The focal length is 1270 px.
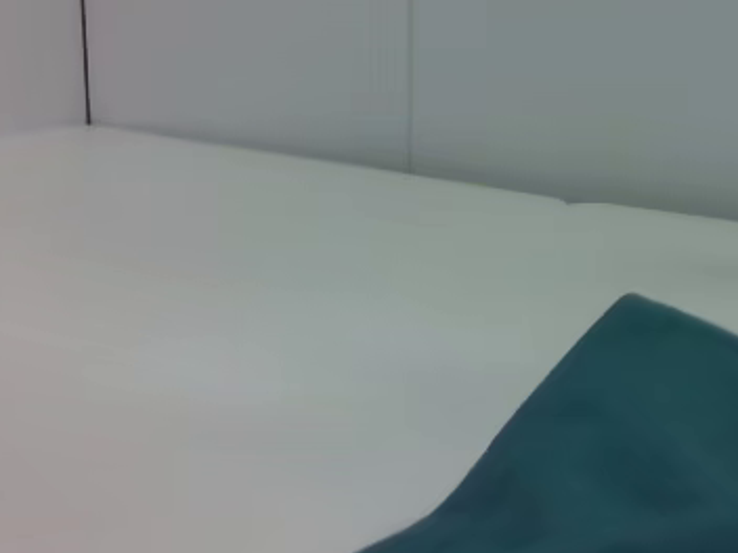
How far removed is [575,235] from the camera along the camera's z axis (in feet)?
2.88

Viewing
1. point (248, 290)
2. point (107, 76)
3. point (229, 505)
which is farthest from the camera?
point (107, 76)

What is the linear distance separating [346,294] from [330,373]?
0.14 meters

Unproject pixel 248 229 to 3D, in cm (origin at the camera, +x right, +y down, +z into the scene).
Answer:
(-8.4, -3.3, 89.8)

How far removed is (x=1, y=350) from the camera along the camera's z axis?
638mm

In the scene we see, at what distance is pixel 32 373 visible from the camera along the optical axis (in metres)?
0.60

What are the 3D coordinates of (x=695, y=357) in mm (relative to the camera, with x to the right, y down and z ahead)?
(103, 26, 398)

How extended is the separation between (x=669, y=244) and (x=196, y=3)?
57.2 cm

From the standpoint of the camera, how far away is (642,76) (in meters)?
0.97

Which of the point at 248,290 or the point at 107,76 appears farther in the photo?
the point at 107,76

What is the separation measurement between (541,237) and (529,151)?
19.0 cm

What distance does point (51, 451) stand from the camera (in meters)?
0.51

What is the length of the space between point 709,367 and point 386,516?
12.6cm

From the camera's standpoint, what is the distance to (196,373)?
0.60 meters

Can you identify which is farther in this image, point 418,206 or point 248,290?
point 418,206

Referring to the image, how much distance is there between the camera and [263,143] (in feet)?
3.98

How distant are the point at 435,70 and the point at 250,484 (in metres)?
0.67

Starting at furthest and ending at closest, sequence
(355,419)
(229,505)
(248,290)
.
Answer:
(248,290)
(355,419)
(229,505)

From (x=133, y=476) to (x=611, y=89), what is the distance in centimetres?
61.2

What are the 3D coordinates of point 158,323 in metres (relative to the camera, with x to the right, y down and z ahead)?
(-0.109, 0.024, 0.680)

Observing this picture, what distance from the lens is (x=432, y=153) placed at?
1.10 m

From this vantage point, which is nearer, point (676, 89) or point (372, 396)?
point (372, 396)

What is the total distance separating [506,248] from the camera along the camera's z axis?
0.84m
